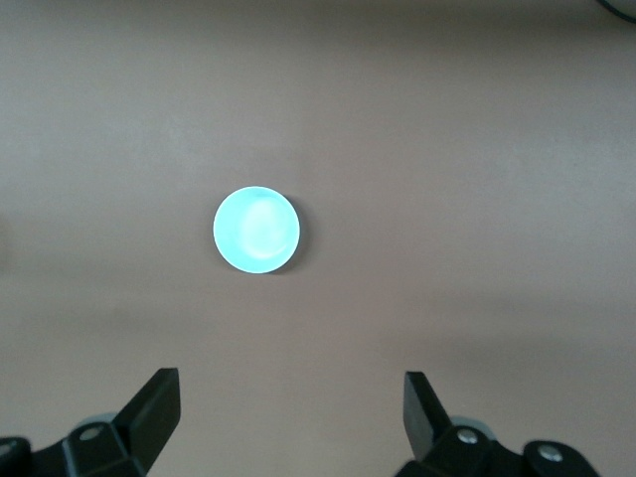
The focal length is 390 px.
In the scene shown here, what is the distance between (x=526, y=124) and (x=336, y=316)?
384 millimetres

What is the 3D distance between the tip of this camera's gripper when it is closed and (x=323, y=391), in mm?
455

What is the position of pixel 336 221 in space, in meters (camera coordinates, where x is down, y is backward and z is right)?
(-0.028, -0.563, 0.023)

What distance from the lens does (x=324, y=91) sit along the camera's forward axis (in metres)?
0.549

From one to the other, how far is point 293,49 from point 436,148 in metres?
0.248

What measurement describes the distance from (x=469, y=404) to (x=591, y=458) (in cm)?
19.2

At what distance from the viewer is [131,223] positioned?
1.918ft

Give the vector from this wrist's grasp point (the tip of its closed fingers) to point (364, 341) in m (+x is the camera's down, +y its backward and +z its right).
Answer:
(0.092, -0.411, 0.076)

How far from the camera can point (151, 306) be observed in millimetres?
594

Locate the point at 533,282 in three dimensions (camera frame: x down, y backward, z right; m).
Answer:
(0.062, -0.551, 0.306)

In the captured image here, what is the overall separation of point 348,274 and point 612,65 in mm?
463

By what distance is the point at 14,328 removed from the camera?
61.2 centimetres

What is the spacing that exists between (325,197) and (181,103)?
0.254 metres

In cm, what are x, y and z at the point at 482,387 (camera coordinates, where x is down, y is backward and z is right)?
(21.8, -56.7, 24.0)

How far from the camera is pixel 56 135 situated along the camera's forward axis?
0.581 m

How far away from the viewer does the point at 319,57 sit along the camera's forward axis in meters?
0.545

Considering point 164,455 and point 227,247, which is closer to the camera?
point 227,247

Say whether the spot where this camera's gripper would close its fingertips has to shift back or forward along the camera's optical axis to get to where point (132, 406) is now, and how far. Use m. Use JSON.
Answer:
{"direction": "back", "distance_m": 0.043}

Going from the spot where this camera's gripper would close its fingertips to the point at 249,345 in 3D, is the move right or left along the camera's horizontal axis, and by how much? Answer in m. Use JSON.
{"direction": "left", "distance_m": 0.097}

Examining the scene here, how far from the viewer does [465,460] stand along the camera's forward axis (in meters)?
0.095

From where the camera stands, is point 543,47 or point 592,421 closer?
point 543,47

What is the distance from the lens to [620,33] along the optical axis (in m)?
0.516

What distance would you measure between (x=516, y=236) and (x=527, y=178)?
83mm

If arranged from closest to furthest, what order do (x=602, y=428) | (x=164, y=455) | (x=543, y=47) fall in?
(x=543, y=47) → (x=602, y=428) → (x=164, y=455)

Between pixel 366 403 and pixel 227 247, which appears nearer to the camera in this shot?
pixel 227 247

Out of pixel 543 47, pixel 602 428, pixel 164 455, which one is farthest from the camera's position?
pixel 164 455

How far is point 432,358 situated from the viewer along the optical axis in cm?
56.9
